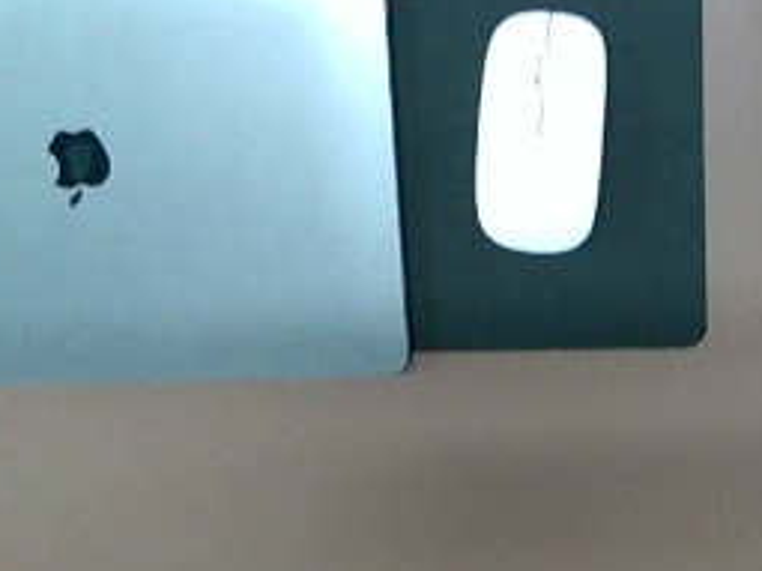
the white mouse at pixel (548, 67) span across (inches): 2
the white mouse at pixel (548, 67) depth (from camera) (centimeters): 54
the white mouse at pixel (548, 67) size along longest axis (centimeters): 11
